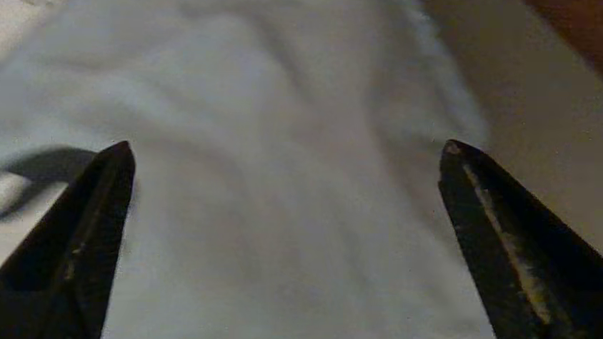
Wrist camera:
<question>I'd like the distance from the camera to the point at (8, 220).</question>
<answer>~0.205 metres</answer>
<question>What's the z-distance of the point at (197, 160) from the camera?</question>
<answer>~0.191 metres</answer>
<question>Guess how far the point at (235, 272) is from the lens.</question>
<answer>~0.179 metres</answer>
